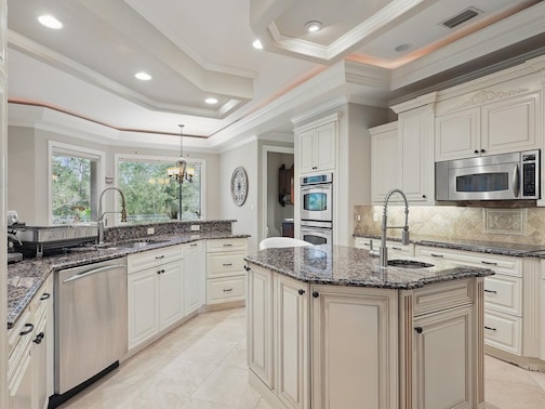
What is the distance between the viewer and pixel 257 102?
4683 mm

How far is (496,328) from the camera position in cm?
293

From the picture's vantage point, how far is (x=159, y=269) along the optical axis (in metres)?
3.22

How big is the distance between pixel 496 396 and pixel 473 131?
2.25 m

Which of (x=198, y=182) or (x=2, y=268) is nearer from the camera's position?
(x=2, y=268)

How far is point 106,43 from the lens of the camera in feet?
8.14

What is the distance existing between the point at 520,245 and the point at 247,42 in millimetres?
3100

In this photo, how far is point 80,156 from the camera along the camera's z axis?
5.69 m

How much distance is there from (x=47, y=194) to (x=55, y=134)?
0.98m

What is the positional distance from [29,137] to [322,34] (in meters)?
4.53

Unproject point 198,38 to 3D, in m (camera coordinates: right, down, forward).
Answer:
(-0.68, -1.50, 2.96)

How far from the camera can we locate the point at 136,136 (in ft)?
21.0

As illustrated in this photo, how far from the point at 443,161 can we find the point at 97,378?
3.72 metres

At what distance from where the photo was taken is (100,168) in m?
6.10

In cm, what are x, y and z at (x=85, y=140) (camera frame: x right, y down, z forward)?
(-336, -115, 573)

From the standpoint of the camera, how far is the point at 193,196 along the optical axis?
7253 millimetres

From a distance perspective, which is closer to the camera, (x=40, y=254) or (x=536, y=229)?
(x=40, y=254)

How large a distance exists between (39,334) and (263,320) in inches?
50.6

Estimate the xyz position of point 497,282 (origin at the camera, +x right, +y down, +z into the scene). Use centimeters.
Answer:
(188, 66, 291)

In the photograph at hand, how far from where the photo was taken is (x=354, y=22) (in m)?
2.68

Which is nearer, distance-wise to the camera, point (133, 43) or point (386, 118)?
point (133, 43)

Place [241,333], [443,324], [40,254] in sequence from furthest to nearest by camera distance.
[241,333]
[40,254]
[443,324]

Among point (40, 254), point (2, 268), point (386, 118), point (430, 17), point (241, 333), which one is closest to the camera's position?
point (2, 268)
